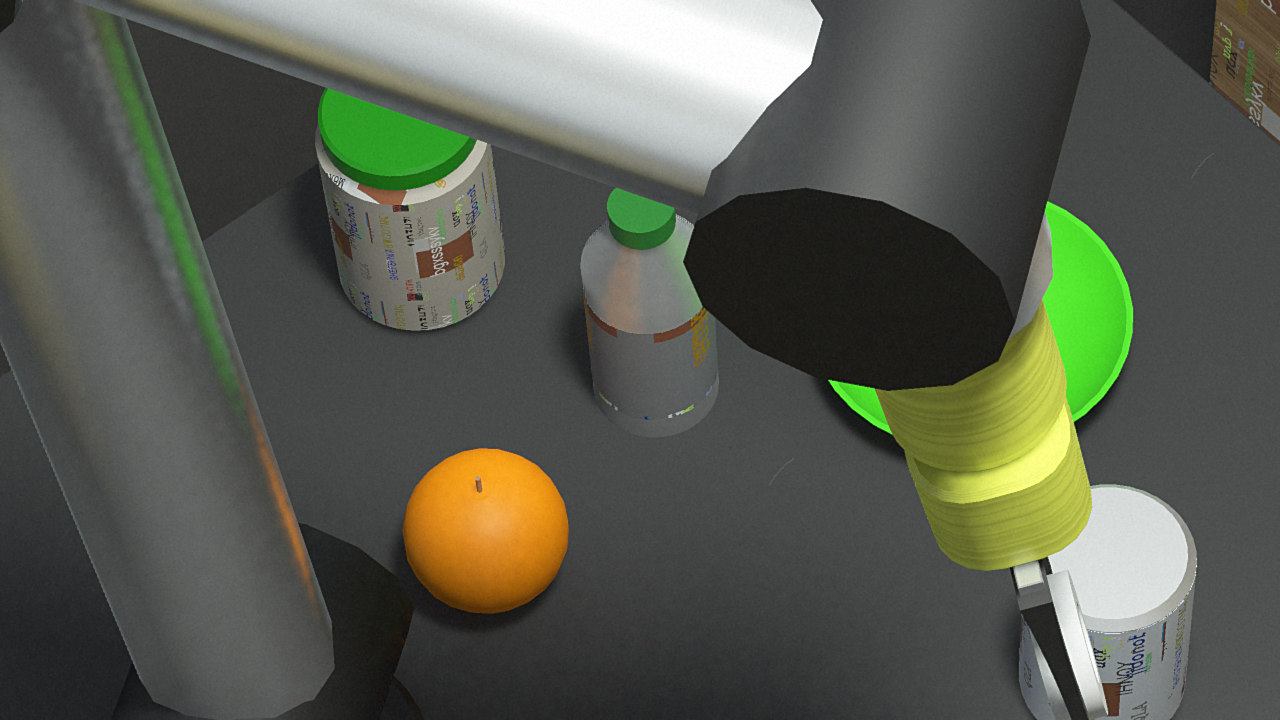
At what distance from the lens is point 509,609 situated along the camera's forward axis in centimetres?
206.0

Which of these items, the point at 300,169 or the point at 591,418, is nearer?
the point at 591,418

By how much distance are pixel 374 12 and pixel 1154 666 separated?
65.2cm

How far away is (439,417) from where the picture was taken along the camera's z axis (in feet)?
7.037

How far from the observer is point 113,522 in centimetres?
176.8

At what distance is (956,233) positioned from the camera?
141.8 centimetres

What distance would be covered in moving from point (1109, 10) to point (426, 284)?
379 mm

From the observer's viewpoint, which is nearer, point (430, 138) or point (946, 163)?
point (946, 163)

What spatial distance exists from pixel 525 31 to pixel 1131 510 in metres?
0.600

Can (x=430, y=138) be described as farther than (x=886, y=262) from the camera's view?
Yes

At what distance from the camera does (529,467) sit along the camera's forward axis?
81.00 inches

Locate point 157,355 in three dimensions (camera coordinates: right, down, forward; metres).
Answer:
(-0.178, -0.002, 1.687)

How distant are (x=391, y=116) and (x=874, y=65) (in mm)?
671

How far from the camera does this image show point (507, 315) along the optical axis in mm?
2175

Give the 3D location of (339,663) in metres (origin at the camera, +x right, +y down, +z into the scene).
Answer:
(-0.126, 0.127, 1.920)

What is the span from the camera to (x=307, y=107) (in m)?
2.684

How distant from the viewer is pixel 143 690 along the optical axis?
190.9cm

